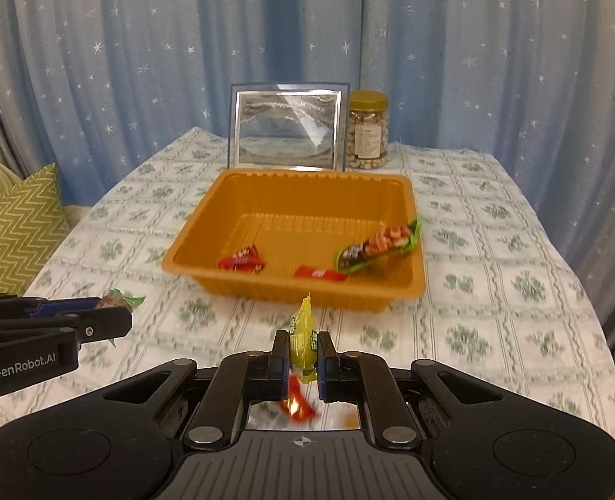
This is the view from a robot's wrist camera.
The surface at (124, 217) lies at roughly 0.519m from the camera.
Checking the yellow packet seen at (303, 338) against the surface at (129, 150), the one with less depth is the yellow packet seen at (303, 338).
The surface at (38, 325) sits 0.103m from the camera.
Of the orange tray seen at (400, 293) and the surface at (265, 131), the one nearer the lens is the orange tray seen at (400, 293).
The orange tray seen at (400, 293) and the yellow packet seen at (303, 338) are 0.190m apart.
